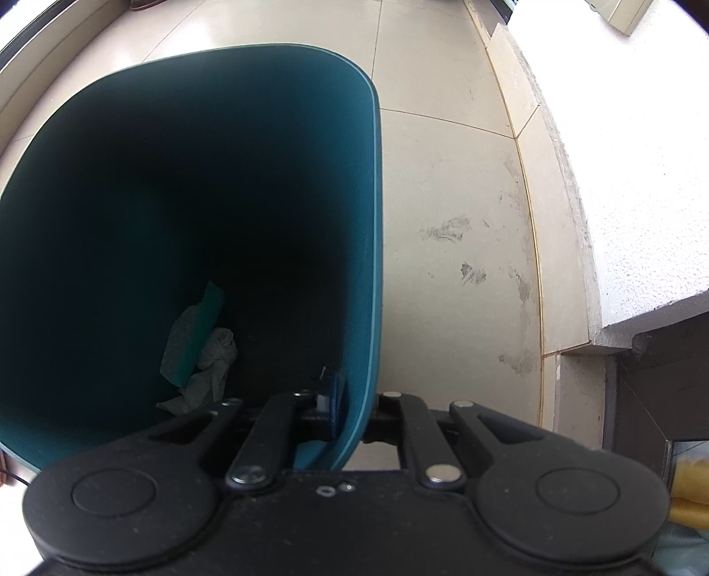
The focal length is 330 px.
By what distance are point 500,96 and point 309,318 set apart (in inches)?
23.27

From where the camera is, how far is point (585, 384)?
33.7cm

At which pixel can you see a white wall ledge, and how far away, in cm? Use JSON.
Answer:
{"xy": [621, 177], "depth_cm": 26.1}

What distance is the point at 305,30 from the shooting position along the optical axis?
1.857 feet

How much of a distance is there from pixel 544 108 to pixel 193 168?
516 millimetres

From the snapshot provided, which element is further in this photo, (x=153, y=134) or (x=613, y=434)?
(x=613, y=434)

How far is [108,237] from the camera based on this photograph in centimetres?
19.4

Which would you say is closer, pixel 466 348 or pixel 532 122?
pixel 466 348

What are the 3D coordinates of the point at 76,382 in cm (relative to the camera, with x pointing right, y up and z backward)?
(-18.7, -5.4, -16.2)

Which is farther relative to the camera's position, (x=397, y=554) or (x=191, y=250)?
(x=191, y=250)

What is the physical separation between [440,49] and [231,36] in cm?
49.2

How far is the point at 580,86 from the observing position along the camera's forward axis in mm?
307

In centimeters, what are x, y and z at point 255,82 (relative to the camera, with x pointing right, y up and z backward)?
(-5.1, 11.6, -14.0)

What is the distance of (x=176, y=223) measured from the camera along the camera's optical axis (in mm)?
252

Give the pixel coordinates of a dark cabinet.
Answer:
(655, 390)

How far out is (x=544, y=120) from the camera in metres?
0.39

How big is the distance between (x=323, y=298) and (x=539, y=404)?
30.7 cm

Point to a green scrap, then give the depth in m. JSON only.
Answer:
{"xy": [201, 330], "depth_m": 0.329}

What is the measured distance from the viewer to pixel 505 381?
37.2 centimetres

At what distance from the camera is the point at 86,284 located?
0.18 meters
